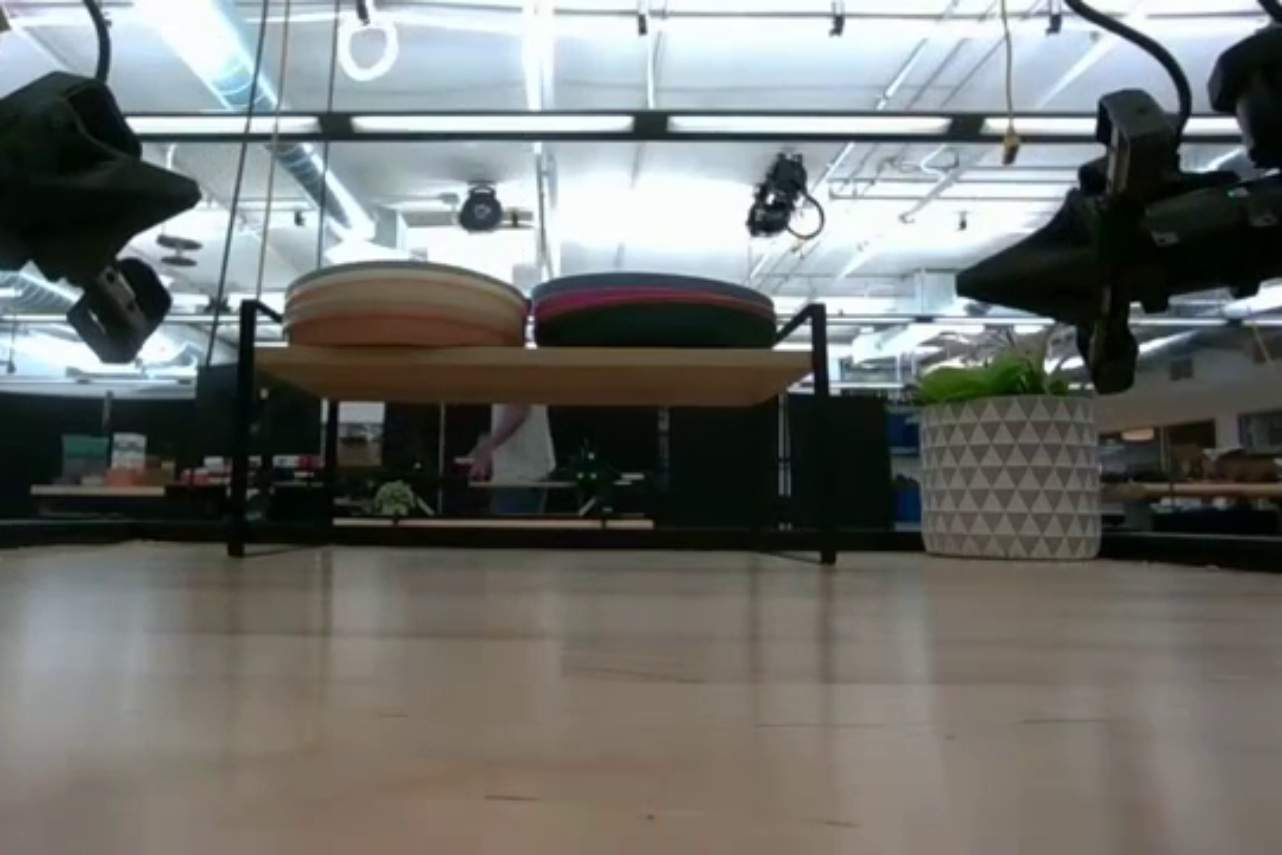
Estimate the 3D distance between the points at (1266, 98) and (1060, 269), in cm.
13.5
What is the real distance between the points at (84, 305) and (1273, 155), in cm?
65.7
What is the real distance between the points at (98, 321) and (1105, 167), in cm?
59.6
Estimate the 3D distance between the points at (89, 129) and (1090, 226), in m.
0.54
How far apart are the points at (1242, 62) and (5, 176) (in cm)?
63.4
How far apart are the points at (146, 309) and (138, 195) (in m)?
0.12
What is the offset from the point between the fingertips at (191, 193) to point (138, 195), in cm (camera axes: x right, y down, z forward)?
-2.0, 0.3, -0.8
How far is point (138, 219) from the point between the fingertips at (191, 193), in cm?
2.7
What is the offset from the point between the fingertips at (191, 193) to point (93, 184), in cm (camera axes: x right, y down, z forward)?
-3.6, 0.0, -1.5
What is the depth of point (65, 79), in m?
0.40
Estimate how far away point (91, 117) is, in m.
0.41
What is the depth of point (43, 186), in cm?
33.7
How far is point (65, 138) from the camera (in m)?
0.36
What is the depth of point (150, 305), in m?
0.45
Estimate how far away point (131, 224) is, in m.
0.36
